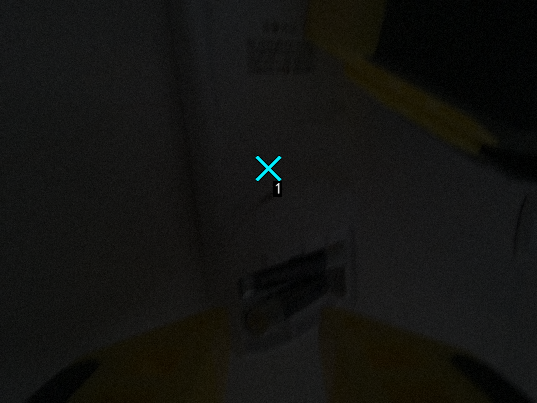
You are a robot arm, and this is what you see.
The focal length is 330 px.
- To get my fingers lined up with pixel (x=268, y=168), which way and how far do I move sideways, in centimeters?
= left 0.2
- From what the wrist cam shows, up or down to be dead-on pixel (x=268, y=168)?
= up
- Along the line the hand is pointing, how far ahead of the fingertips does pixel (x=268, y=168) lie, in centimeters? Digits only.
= 2.3
